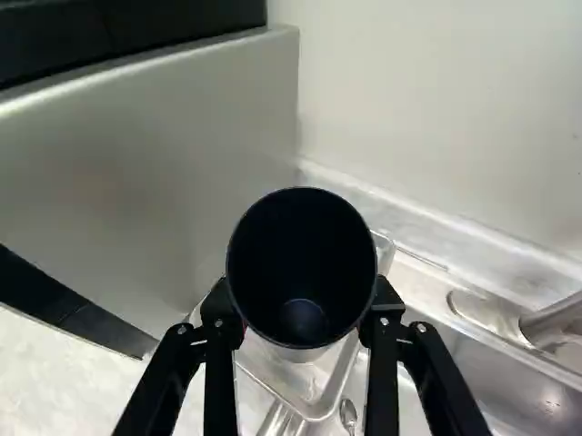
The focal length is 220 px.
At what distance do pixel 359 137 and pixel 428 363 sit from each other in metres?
0.371

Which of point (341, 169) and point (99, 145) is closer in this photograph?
point (99, 145)

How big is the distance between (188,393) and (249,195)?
287 millimetres

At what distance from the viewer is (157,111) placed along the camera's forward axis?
166 mm

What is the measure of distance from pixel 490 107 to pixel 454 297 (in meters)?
0.302

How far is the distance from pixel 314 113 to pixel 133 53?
303 mm

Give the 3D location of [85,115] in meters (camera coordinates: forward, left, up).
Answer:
(0.130, 0.131, 0.069)

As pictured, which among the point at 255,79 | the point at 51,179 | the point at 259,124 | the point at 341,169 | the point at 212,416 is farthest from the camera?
the point at 341,169

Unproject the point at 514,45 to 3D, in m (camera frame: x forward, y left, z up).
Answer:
(0.231, -0.242, 0.205)

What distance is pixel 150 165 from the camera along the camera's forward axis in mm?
179

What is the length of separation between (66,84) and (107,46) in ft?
0.155

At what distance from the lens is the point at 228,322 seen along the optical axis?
0.122 meters

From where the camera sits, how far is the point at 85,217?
0.504 ft

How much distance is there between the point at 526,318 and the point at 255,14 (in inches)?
22.42

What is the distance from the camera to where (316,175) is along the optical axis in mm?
464

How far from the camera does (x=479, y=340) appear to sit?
344 millimetres

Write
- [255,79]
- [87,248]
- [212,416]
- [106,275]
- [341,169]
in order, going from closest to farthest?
[212,416]
[87,248]
[106,275]
[255,79]
[341,169]

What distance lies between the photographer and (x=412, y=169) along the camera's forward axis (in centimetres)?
38.0

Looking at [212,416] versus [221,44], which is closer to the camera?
[212,416]

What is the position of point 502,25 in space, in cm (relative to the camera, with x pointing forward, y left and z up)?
(22.5, -22.5, 22.3)

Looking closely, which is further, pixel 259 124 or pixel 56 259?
pixel 259 124

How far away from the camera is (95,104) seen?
0.434 feet

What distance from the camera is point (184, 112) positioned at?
0.605ft
